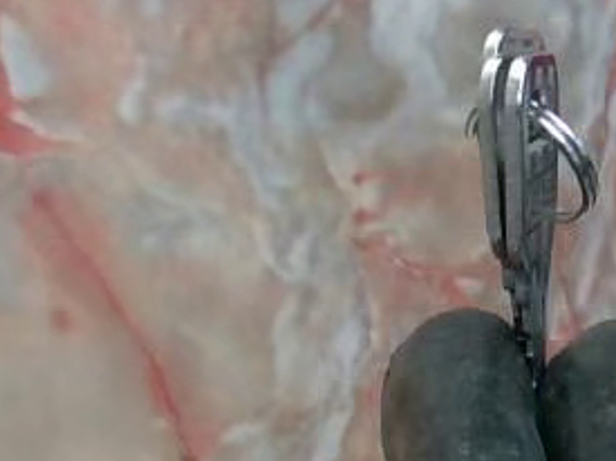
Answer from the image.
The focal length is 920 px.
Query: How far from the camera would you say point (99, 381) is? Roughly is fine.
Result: ~19 in.
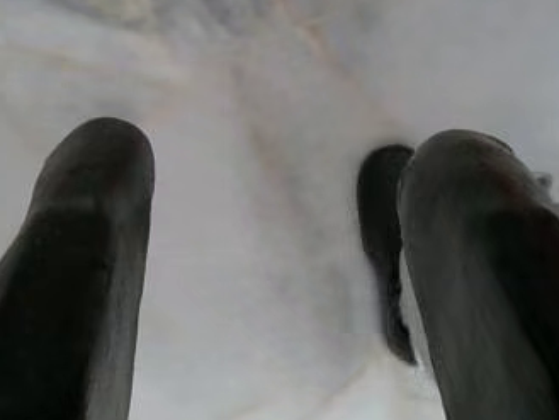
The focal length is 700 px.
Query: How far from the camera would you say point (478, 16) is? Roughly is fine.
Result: ~24 in.
